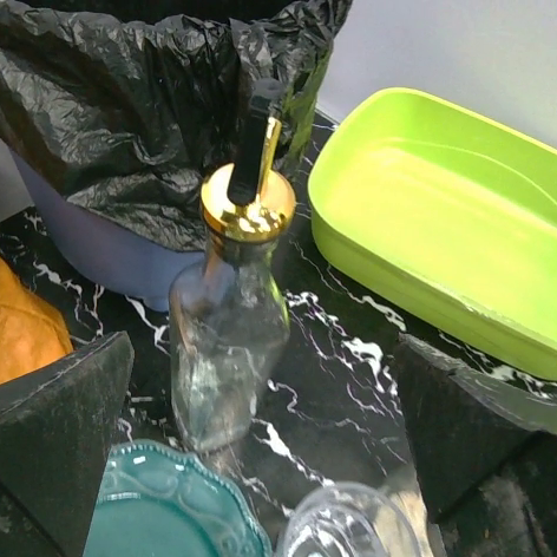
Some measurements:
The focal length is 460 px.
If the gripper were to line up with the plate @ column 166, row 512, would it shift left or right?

Left

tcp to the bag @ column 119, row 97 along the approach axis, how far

11.3 centimetres

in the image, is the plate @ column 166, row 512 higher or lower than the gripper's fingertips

Lower

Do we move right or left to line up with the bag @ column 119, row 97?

Left

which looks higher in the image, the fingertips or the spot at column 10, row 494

The fingertips

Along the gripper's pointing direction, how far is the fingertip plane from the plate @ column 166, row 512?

0.9 centimetres

